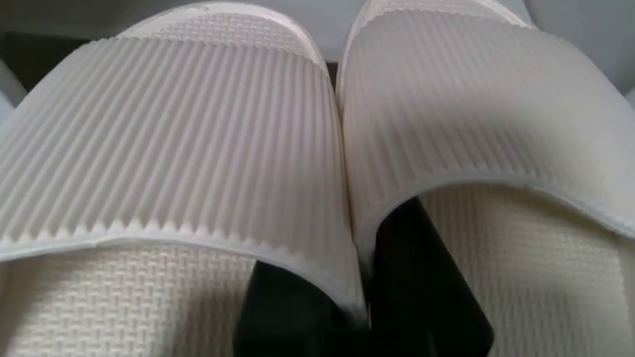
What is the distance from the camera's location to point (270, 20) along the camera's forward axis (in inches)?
6.90

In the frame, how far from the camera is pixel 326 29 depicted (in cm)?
21.5

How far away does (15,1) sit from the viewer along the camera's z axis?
212 millimetres

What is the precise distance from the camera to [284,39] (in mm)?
177

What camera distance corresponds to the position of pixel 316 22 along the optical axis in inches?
8.51

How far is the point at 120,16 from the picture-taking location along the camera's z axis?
21.3 centimetres
